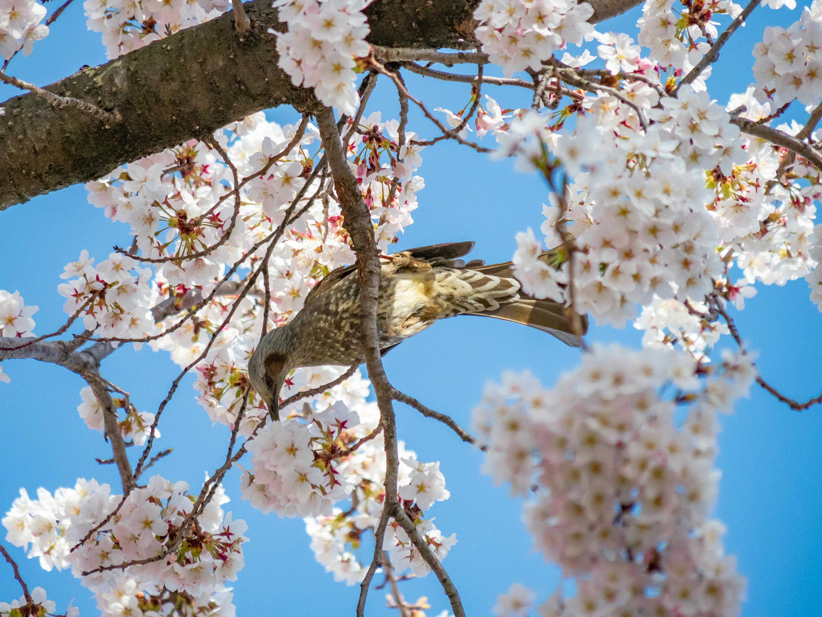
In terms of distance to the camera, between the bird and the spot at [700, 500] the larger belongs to the bird.
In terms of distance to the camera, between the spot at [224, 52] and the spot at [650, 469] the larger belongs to the spot at [224, 52].
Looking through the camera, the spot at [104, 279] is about 60.7 centimetres away.
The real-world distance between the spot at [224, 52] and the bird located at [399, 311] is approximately 24.2 centimetres.
